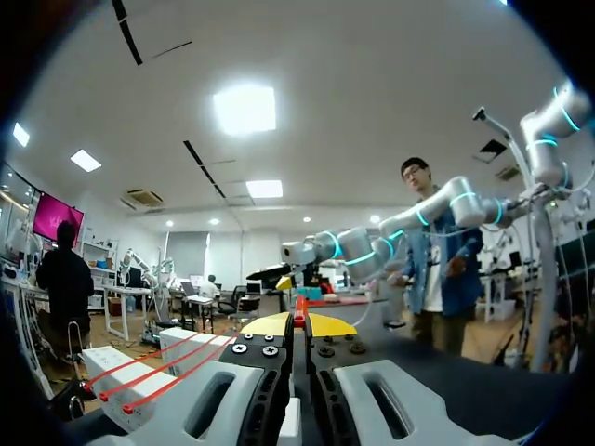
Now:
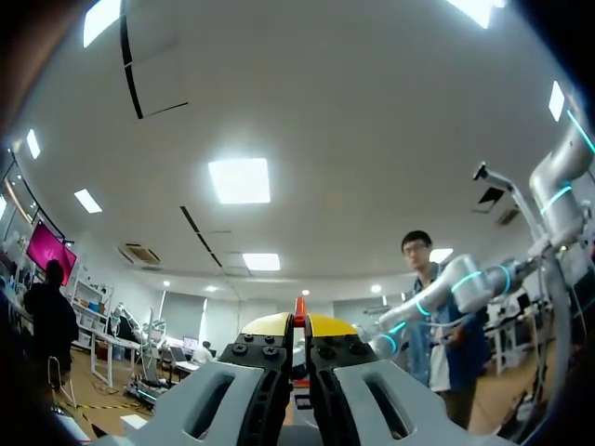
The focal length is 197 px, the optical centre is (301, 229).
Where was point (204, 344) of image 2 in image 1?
[210, 278]
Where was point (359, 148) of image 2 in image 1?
[365, 80]
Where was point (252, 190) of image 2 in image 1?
[258, 118]
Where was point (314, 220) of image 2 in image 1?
[318, 146]
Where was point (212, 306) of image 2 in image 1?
[215, 239]
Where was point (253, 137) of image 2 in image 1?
[259, 67]
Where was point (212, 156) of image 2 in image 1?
[216, 89]
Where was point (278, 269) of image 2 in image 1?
[281, 196]
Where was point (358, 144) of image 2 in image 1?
[364, 77]
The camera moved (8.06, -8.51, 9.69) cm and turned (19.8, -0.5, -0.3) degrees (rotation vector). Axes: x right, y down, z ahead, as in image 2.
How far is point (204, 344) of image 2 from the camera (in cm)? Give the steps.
In image 1: (210, 278)
Lens distortion: too large to triangulate
Depth by eye ~ 391.5 cm
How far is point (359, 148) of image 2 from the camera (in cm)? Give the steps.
In image 1: (365, 80)
Lens distortion: too large to triangulate
Depth by eye ~ 166.6 cm
